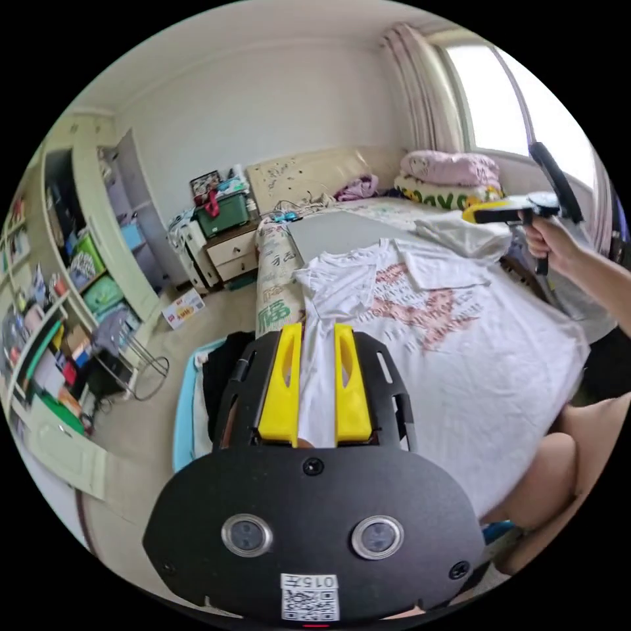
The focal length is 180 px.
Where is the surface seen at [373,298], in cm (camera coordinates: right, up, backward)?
(14.8, 5.7, -46.8)

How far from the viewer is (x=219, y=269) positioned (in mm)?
1881

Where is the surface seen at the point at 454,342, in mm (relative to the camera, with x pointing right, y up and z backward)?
(275, -44, -308)

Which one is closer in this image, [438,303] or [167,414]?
[438,303]

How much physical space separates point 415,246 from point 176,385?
1.768 meters

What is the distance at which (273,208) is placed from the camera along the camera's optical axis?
2.107 m

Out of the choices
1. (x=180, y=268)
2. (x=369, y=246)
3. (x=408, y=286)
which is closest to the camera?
(x=408, y=286)

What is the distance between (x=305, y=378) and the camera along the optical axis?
328 millimetres

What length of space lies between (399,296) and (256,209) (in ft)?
7.572

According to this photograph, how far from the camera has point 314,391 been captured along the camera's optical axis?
307mm

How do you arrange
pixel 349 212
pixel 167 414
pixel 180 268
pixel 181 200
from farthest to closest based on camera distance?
pixel 180 268, pixel 181 200, pixel 349 212, pixel 167 414

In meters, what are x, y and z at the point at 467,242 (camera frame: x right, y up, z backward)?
(0.612, 0.319, -0.560)

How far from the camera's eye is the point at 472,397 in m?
0.221

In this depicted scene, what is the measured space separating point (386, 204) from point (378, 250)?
1285 millimetres

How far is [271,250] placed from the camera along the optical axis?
1081 millimetres

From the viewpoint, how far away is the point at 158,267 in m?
2.123

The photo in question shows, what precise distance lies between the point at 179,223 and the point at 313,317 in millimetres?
2093

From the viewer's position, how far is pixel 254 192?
196.1 centimetres

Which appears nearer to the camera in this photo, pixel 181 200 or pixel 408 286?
pixel 408 286

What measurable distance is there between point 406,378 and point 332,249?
26.67 inches

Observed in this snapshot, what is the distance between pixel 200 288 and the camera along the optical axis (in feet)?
6.622

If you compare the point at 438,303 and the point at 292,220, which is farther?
the point at 292,220

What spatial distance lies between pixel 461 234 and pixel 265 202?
227.9 cm
